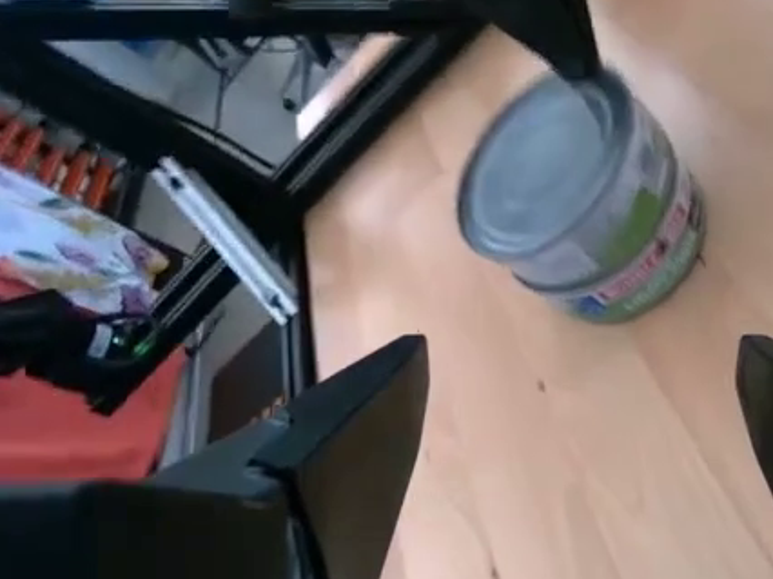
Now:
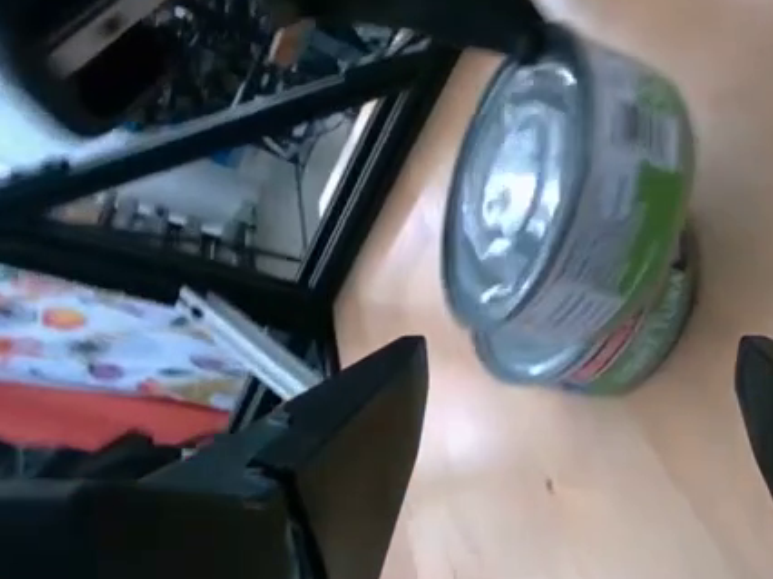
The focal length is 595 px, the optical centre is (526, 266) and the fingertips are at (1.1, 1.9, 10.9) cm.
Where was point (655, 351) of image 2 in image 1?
[667, 289]
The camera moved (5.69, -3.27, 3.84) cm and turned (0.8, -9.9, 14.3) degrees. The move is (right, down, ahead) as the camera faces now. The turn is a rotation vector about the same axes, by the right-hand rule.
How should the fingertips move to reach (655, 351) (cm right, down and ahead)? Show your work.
In image 1: (667, 289)
Lens distortion: small
With the camera's turn undone = (667, 289) rotated by (-0.8, 9.9, -14.3) degrees = (783, 248)
Parallax in x = 783 - 655 = 128 px
Pixels from centre = 783 - 526 = 257 px
Depth = (focal length × move right - pixels from centre × move ahead) / parallax = (595 × 5.69 - 257 × 3.84) / 128 = (3385.55 - 986.88) / 128 = 2398.67 / 128 = 18.7 cm
Right of the camera = (x - centre x) × depth / focal length = (655 - 526) × 18.7 / 595 = 4.1 cm
Down from the camera = (y - centre y) × depth / focal length = (351 - 266) × 18.7 / 595 = 2.7 cm
Offset = (right, down, depth) - fingertips = (4.1, 2.7, 18.7) - (1.1, 1.9, 10.9) = (3.0, 0.8, 7.8) cm
Between the fingers? no
